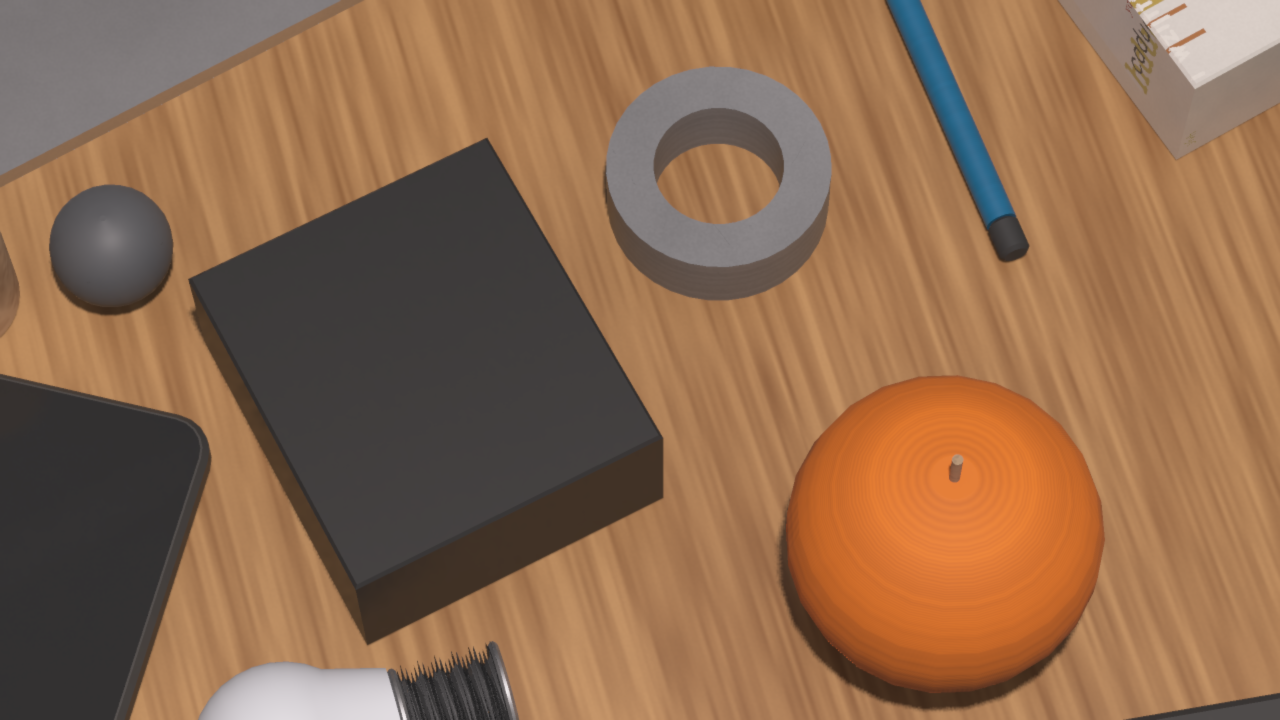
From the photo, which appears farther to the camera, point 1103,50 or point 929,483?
point 1103,50

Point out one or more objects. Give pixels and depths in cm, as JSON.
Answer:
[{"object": "ball", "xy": [111, 245], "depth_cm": 90.0}]

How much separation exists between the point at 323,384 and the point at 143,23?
0.130m

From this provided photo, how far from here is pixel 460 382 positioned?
87.4 centimetres

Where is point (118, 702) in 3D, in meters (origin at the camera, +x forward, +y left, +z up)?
(0.874, 0.121, -0.080)

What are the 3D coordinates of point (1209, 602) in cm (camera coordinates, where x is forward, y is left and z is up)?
(89.1, -13.5, -5.8)

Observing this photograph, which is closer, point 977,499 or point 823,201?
point 977,499

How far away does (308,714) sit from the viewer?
0.838 metres

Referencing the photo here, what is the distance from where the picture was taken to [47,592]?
0.885 metres

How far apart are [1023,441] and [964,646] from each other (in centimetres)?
4.8

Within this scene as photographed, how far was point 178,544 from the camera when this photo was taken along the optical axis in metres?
0.891

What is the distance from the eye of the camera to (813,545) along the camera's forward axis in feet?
2.770

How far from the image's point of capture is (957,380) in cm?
85.5

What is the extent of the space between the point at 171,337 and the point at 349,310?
61 mm

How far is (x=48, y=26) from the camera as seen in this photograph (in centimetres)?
95.2

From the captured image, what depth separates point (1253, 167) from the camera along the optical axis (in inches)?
36.96

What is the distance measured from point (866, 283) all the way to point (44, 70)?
21.4 centimetres
